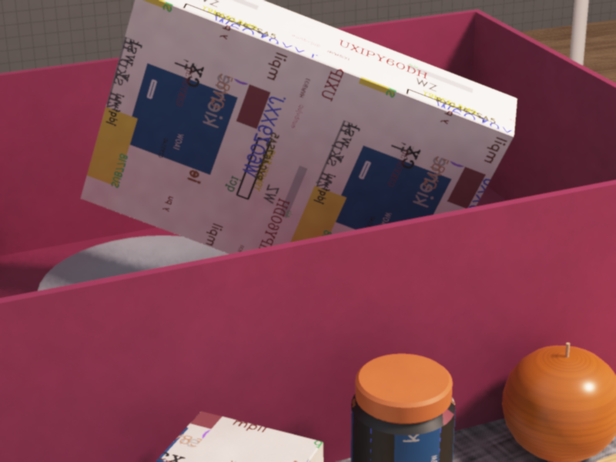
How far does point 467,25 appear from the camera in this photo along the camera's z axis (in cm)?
123.2

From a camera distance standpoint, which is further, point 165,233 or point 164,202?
point 165,233

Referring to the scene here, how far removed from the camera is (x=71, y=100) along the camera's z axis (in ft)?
3.644

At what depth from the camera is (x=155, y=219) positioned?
1013 millimetres

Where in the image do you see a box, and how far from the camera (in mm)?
(283, 128), 938 mm

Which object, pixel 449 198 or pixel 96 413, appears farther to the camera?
pixel 449 198

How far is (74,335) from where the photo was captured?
753 mm

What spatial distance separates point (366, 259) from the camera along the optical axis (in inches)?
31.95

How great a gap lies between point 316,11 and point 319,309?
342.0 centimetres

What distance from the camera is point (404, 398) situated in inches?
30.01

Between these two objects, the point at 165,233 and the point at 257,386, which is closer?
the point at 257,386

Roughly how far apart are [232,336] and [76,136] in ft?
1.293

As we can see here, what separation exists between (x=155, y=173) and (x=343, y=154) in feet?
0.490

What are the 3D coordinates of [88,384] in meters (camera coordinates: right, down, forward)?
(-0.132, 0.093, 0.771)

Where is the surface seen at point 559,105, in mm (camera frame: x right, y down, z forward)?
(220, -110, 1119)

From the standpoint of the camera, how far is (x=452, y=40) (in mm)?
1233

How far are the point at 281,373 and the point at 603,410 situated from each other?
210 millimetres

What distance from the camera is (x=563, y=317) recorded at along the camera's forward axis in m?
0.896
